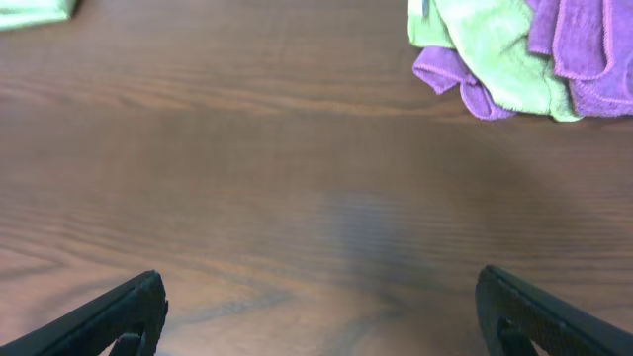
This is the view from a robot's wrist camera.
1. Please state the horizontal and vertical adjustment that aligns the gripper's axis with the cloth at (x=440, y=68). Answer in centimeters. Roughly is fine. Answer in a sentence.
It's 13cm right and 4cm up.
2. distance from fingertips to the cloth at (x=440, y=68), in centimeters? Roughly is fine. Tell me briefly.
About 30cm straight-line.
